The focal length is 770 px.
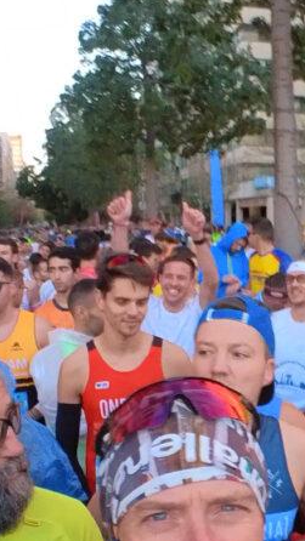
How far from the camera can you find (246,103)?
13.3m

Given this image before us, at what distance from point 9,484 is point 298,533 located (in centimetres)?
231

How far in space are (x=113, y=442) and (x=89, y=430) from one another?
2555 millimetres

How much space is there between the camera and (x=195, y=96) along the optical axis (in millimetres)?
13297

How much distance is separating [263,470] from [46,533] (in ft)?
2.56

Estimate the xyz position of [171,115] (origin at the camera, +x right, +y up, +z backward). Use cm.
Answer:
(36, 271, -1431)

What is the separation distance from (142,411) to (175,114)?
13095 mm

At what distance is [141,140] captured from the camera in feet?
52.5

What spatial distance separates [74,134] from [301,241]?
130ft

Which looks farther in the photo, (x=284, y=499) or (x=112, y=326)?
(x=112, y=326)

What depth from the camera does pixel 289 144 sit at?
12.0 meters

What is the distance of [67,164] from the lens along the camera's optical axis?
58.4 m

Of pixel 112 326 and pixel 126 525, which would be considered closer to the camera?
pixel 126 525

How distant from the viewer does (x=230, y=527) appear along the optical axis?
1.42 meters

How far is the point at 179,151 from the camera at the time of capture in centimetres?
1544

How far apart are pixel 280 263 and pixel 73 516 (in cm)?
704

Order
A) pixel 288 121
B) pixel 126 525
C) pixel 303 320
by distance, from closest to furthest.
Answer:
pixel 126 525 → pixel 303 320 → pixel 288 121

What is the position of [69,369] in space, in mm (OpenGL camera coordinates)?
(-443, -533, -4122)

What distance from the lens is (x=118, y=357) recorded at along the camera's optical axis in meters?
4.12

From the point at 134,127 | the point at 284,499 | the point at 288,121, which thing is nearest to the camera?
the point at 284,499

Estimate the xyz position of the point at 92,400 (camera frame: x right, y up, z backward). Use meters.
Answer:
(-0.31, -0.69, -4.01)

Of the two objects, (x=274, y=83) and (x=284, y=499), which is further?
(x=274, y=83)

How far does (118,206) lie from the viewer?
287 inches
